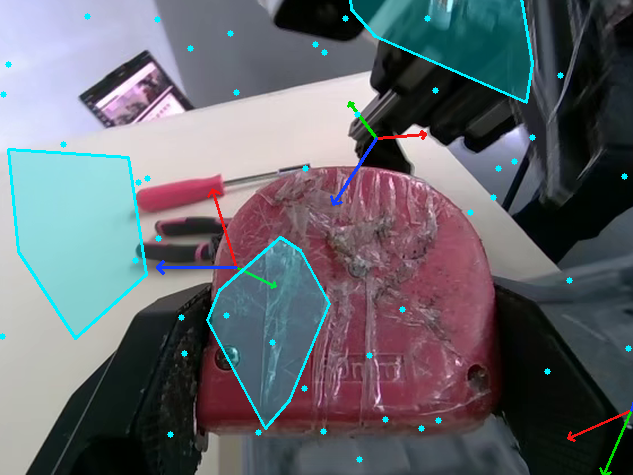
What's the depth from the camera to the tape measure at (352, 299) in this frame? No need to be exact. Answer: 9 cm
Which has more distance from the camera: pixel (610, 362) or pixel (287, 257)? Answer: pixel (287, 257)
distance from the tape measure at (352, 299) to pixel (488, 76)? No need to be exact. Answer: 11 cm
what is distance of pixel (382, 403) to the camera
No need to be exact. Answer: 8 cm
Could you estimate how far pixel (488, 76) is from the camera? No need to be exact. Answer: 16 cm
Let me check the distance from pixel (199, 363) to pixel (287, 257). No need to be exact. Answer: 3 cm
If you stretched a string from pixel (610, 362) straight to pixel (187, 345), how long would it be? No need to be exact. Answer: 7 cm
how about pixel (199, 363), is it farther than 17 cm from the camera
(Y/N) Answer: N
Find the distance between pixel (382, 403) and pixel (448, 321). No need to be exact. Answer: 2 cm
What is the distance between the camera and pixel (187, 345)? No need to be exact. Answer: 8 cm
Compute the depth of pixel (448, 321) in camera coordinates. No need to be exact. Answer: 9 cm
